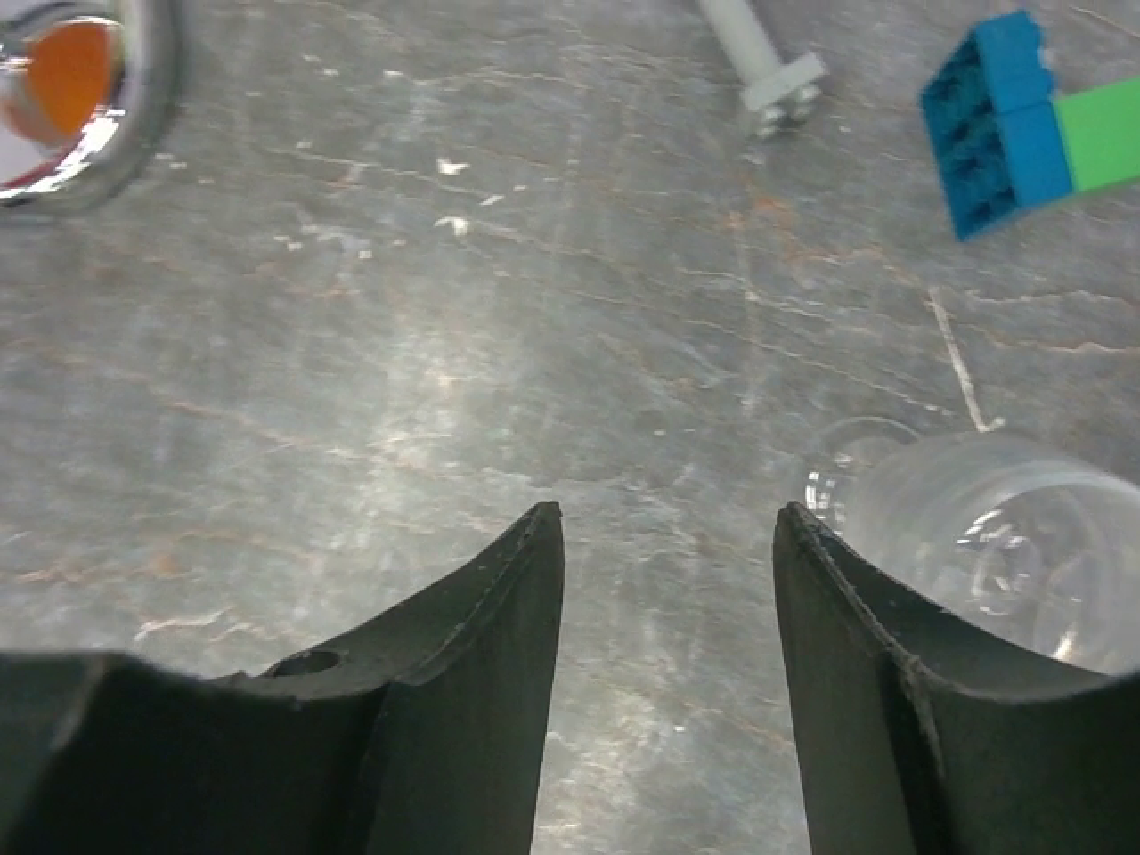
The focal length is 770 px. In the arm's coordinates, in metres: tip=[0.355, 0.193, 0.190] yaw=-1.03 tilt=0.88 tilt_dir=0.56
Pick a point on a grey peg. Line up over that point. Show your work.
Grey peg: pixel (782, 93)
Spot straight below the gripper: (681, 465)
Gap right in the picture ≈ 0.039 m
Gap up in the picture ≈ 0.142 m
Picture right, in the arm's axes = (cos(yaw), sin(yaw)) = (cos(-1.03), sin(-1.03)) = (0.515, -0.857)
Picture up, in the arm's axes = (-sin(yaw), cos(yaw)) = (0.857, 0.515)
Move = gap right · picture right + gap up · picture up = 0.039 · (0.515, -0.857) + 0.142 · (0.857, 0.515) = (0.142, 0.040) m
Goal = tip + move = (0.355, 0.193) + (0.142, 0.040) = (0.497, 0.233) m
Distance to move = √(0.142² + 0.040²) = 0.148 m
Lined up before moving (within 0.02 m)? 0.148 ≥ 0.02, so no
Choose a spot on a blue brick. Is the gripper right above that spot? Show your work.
Blue brick: pixel (987, 98)
Spot straight below the gripper: (681, 465)
Gap right in the picture ≈ 0.107 m
Gap up in the picture ≈ 0.132 m
Picture right, in the arm's axes = (cos(yaw), sin(yaw)) = (cos(-1.03), sin(-1.03)) = (0.515, -0.857)
Picture up, in the arm's axes = (-sin(yaw), cos(yaw)) = (0.857, 0.515)
Move = gap right · picture right + gap up · picture up = 0.107 · (0.515, -0.857) + 0.132 · (0.857, 0.515) = (0.168, -0.024) m
Goal = tip + move = (0.355, 0.193) + (0.168, -0.024) = (0.523, 0.169) m
Distance to move = √(0.168² + (-0.024)²) = 0.170 m
Lined up (within 0.02 m)? 0.170 ≥ 0.02, so no
